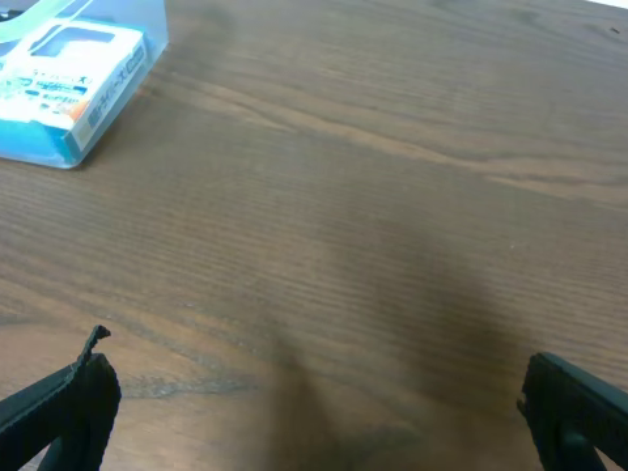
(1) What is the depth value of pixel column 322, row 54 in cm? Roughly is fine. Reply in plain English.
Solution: Somewhere near 38 centimeters.
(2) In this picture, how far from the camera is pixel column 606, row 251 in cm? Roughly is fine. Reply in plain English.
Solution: Approximately 27 centimeters.
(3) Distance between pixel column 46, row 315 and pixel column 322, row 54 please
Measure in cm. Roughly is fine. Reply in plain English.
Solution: Around 30 centimeters.
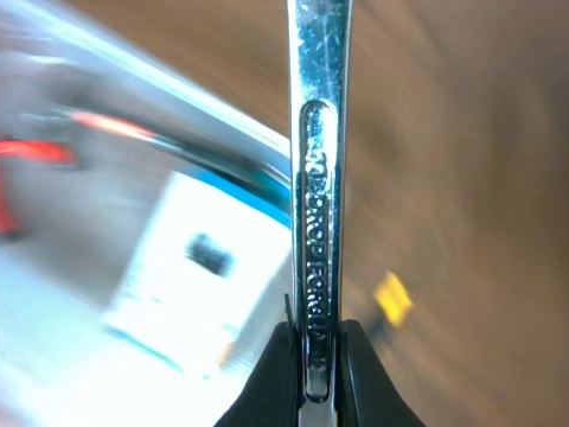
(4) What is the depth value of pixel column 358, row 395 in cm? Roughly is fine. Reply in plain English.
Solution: Somewhere near 6 centimeters.
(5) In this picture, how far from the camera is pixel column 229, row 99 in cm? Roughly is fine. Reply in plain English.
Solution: Approximately 32 centimeters.
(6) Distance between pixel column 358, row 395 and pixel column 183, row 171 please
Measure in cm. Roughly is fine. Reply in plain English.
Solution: Around 28 centimeters.
